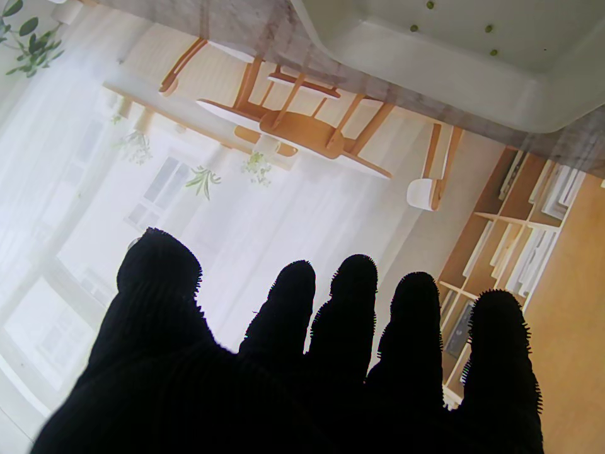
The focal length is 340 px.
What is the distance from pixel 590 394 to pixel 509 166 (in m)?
0.308

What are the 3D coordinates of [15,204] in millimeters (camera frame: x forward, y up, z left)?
(775, 48, 617)

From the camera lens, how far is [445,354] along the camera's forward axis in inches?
17.34

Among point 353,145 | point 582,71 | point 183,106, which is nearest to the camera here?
point 582,71

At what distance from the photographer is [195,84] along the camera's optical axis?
2.296 ft

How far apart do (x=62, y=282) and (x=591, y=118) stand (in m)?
0.857

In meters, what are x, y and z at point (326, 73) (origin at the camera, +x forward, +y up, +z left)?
(0.560, 0.248, -0.040)

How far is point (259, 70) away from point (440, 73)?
440 millimetres

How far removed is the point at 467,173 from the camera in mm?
496

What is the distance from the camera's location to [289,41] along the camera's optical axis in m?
0.493

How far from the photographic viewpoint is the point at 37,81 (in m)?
0.808

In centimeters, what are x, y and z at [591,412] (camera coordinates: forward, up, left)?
(38.3, -22.2, -34.6)

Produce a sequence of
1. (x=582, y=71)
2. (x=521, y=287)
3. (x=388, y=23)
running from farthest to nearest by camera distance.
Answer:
(x=521, y=287), (x=388, y=23), (x=582, y=71)

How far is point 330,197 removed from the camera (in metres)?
0.549

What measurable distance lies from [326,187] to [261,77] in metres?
0.271

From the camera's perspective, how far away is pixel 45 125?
786 mm

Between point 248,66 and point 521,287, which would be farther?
point 248,66

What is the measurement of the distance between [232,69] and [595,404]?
77.1 cm

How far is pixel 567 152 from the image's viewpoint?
412 mm

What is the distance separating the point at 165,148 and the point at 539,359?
71.1 centimetres

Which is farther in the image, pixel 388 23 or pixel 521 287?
pixel 521 287

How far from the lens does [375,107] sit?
57.0 cm

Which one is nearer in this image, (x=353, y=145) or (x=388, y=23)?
(x=388, y=23)
